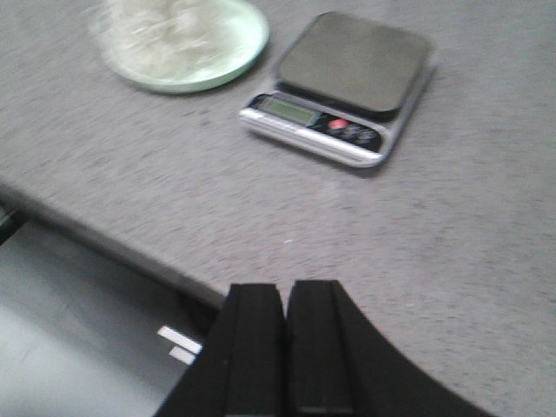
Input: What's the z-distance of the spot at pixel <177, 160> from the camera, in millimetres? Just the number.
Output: 407
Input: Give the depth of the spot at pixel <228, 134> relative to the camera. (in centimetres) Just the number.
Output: 43
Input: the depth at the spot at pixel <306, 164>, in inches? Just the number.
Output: 16
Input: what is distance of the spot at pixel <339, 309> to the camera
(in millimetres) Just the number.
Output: 102
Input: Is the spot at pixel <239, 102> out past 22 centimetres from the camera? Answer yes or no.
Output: Yes
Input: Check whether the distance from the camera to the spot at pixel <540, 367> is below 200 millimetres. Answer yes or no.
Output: No
